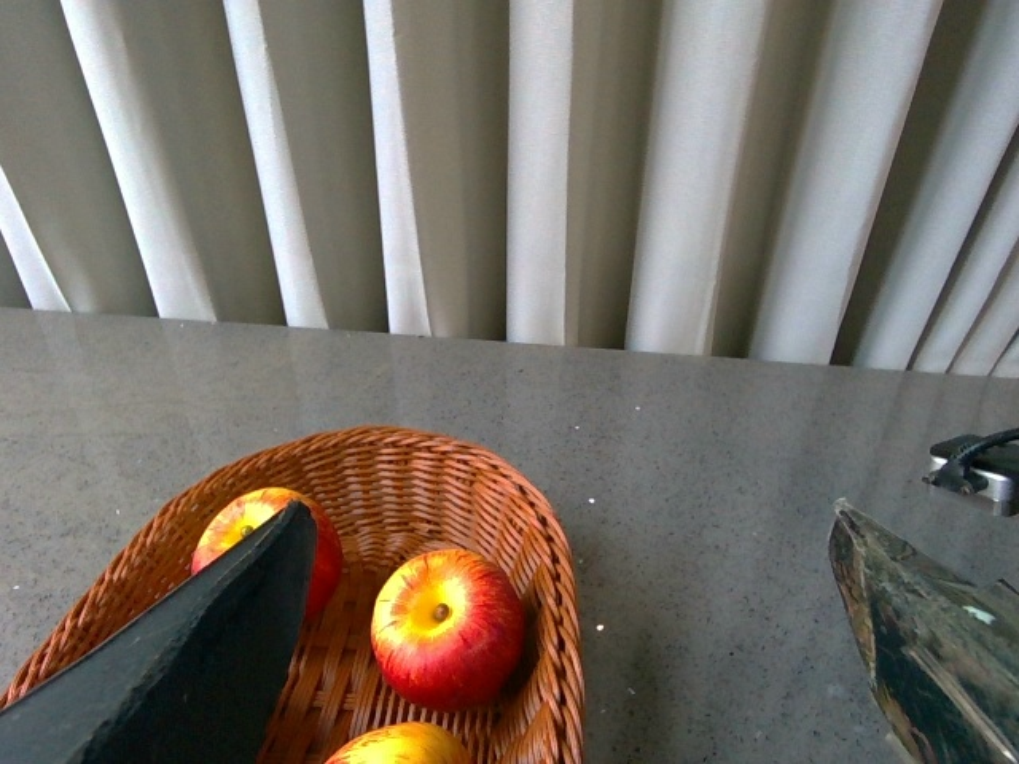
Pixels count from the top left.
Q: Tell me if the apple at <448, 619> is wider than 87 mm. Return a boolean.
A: false
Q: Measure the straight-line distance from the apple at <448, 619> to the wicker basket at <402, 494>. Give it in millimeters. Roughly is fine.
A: 143 mm
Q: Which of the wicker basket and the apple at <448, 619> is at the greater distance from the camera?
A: the wicker basket
